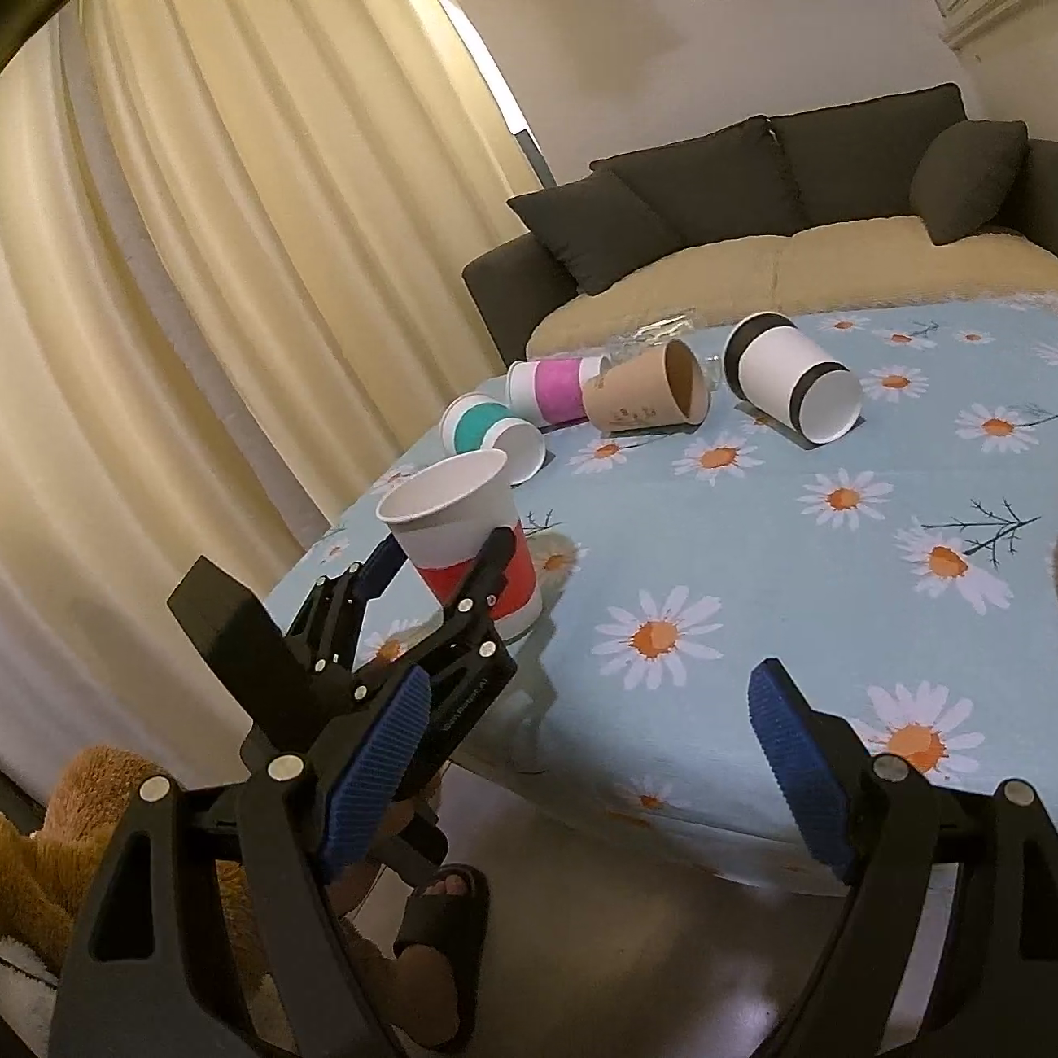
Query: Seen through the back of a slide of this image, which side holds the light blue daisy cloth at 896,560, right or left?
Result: left
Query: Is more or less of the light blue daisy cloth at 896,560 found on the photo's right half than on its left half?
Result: more
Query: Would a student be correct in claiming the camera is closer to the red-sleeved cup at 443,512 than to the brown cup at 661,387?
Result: yes
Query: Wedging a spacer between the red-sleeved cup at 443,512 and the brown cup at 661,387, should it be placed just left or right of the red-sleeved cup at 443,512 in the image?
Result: right
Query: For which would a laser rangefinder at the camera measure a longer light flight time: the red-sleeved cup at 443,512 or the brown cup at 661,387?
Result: the brown cup
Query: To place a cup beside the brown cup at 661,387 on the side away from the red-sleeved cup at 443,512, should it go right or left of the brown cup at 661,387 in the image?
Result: right
